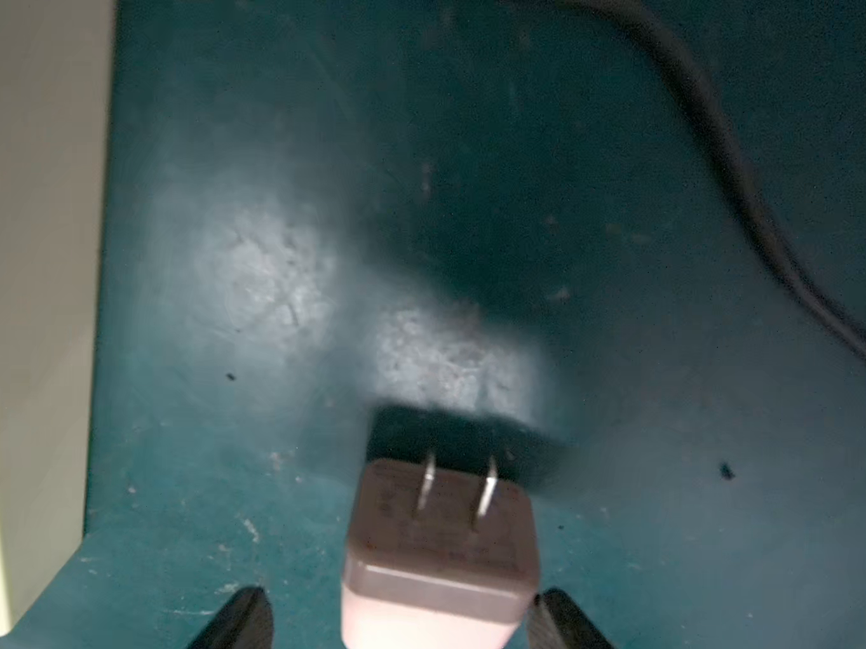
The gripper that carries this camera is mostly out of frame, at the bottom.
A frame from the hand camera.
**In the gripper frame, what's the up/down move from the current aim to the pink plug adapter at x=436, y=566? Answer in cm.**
1.6 centimeters up

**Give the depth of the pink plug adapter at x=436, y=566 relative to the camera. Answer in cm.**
approximately 8.6 centimeters

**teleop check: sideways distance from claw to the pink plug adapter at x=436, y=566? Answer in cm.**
0.9 centimeters right

